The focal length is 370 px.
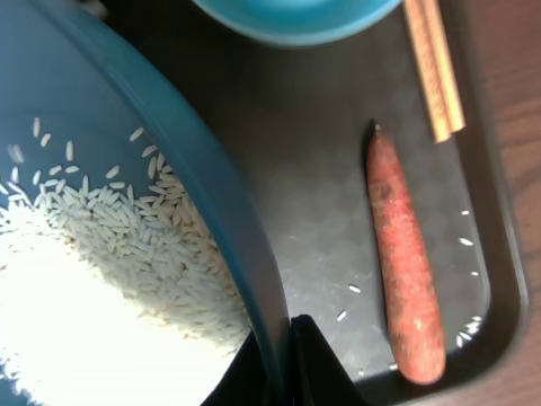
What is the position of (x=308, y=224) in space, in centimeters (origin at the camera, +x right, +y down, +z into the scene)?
(2.0, 1.2, 19.7)

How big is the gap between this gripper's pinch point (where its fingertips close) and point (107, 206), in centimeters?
7.1

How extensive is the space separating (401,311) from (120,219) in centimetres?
13.8

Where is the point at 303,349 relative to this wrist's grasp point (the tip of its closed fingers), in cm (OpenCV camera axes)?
(0.5, -0.5, -2.3)

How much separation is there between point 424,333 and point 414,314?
0.035 ft

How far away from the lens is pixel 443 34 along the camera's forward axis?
0.183 m

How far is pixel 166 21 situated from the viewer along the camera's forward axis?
0.608 ft

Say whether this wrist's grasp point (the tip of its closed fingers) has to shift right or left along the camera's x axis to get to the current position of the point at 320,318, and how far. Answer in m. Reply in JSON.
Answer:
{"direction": "right", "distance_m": 0.026}

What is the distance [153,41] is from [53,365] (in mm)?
153

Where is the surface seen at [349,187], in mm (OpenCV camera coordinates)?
(42, -8, 194)

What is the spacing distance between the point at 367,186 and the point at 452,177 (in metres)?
0.047

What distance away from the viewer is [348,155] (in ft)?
0.630

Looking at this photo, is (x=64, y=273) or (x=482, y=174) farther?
(x=482, y=174)

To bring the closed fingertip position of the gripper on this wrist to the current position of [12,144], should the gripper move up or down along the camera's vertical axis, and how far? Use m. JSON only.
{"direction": "up", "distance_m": 0.053}

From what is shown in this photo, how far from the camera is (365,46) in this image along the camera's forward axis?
0.186 m

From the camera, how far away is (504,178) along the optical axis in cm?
19.5

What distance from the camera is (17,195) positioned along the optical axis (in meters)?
0.128

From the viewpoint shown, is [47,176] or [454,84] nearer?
[47,176]

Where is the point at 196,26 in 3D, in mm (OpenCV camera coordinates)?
(-37, -89, 186)

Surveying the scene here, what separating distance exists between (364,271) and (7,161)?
167 mm

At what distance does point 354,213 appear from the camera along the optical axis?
0.196 m

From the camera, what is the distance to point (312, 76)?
188 millimetres

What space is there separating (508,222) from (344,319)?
0.103 meters

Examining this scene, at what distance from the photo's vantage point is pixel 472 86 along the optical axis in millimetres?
184

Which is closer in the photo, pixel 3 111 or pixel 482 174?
pixel 3 111
